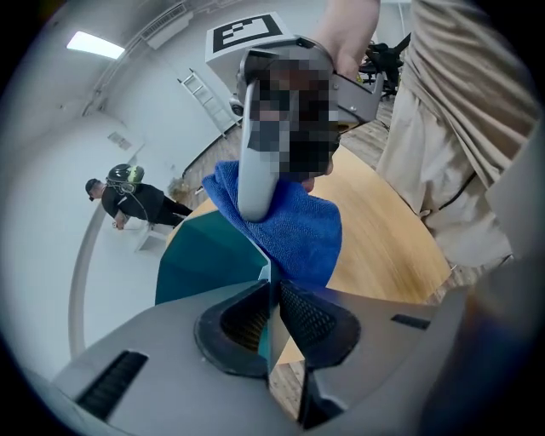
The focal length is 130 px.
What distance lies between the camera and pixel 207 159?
2982 millimetres

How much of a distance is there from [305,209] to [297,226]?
0.018 meters

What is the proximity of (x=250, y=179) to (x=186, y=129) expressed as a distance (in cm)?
406.2

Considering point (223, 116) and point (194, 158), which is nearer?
point (223, 116)

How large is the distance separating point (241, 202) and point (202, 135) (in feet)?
13.344

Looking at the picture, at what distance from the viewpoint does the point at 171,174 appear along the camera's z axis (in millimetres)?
2893

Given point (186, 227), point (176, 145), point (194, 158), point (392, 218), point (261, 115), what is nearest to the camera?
point (261, 115)

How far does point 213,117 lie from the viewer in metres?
2.659

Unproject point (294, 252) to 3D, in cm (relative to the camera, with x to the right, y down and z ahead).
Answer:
(2.0, 3.5, 12.6)

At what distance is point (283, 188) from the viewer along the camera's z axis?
0.120 metres

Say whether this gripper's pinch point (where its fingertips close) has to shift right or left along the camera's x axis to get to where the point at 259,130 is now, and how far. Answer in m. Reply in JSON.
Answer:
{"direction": "left", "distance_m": 0.020}

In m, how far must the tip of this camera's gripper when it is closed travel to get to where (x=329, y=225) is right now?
0.067

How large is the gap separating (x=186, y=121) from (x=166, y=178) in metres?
1.566

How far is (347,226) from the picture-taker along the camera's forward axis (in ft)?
1.192

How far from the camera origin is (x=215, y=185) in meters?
0.126

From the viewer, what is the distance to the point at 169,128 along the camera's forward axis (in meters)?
2.348

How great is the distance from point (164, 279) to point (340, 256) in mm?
413

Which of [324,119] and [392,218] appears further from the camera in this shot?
[392,218]

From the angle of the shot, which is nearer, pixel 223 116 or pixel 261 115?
pixel 261 115

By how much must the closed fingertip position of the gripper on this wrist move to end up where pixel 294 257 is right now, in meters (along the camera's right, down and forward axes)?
(0.012, -0.013, 0.016)

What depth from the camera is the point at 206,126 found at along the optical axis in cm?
278.7

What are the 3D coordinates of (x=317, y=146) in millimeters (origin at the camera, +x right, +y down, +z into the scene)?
(48, -79, 129)

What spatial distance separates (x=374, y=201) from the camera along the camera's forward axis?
0.354 m

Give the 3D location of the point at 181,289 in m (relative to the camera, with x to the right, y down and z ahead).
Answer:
(-0.163, 0.129, 0.183)

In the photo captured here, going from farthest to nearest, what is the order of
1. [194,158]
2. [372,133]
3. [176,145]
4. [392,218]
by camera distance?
1. [194,158]
2. [176,145]
3. [372,133]
4. [392,218]

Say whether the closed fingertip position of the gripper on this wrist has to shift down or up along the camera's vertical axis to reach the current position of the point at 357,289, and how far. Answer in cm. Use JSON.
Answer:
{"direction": "down", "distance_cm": 14.1}

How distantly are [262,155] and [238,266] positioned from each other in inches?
8.74
